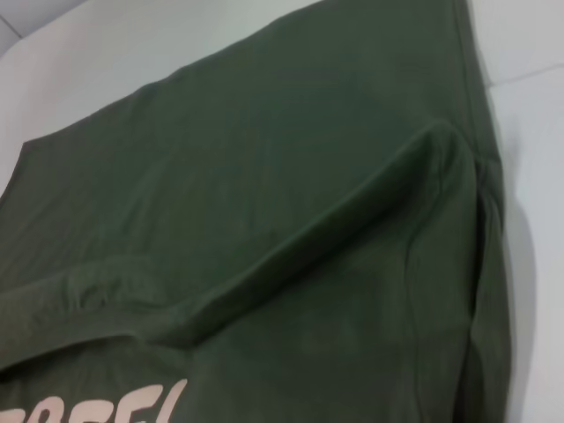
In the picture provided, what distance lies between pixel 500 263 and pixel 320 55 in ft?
0.856

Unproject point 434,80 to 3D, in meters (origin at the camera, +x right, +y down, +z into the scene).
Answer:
(0.097, -0.088, 0.354)

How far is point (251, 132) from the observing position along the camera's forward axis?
42.6 cm

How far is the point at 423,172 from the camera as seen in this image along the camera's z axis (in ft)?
0.986

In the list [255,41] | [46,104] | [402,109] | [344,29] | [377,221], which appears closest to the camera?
[377,221]

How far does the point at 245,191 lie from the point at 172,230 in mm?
64

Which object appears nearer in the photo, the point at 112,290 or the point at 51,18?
the point at 112,290

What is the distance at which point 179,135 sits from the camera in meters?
0.486

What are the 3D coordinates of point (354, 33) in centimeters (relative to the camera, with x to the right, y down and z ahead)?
(5.6, -14.8, 43.9)

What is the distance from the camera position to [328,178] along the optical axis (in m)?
0.344

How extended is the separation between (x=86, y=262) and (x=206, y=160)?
0.407 feet

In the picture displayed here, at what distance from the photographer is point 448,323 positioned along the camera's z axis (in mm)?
243

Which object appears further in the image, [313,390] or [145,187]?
[145,187]

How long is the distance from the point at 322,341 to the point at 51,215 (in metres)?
0.351

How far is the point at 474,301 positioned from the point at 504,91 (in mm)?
139

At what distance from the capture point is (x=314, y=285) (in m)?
0.297

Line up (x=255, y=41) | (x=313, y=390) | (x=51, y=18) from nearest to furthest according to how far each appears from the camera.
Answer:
(x=313, y=390), (x=255, y=41), (x=51, y=18)

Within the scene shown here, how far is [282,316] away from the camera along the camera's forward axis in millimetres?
294

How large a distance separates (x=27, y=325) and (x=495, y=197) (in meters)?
0.348

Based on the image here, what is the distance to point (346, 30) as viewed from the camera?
44.9 centimetres

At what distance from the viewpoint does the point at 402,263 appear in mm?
277

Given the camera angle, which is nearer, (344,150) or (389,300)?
(389,300)

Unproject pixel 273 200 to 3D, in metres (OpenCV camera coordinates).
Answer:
(-0.009, -0.009, 0.357)
